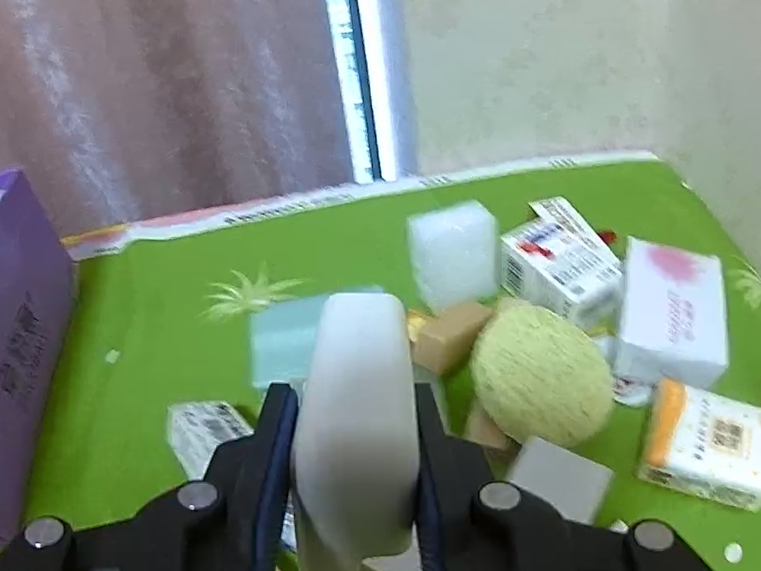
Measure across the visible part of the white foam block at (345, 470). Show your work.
Actual size ≈ 2.4 cm
Opposite edges: (291, 463), (417, 481)
Size in the image = √((417 − 291)² + (481 − 463)²) = 127 px
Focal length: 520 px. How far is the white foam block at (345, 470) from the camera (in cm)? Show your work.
Depth = focal length × actual size ÷ size in the image = 520 × 2.4 ÷ 127 = 9.8 cm
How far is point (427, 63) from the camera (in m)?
0.394
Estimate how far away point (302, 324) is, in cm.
28.9
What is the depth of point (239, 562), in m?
0.070
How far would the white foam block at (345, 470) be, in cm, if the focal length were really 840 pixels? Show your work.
Depth = focal length × actual size ÷ size in the image = 840 × 2.4 ÷ 127 = 15.9 cm
